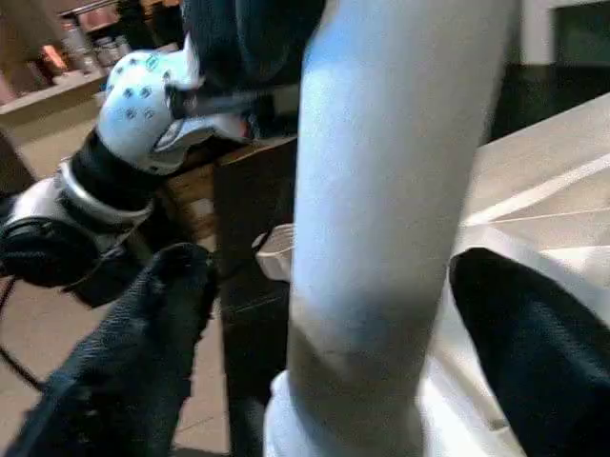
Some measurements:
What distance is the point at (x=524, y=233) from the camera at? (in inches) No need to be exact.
The depth is 13 inches.
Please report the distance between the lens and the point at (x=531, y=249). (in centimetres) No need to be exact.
Around 31 centimetres.
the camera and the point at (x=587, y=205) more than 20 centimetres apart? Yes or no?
yes
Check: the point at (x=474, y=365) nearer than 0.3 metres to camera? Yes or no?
yes
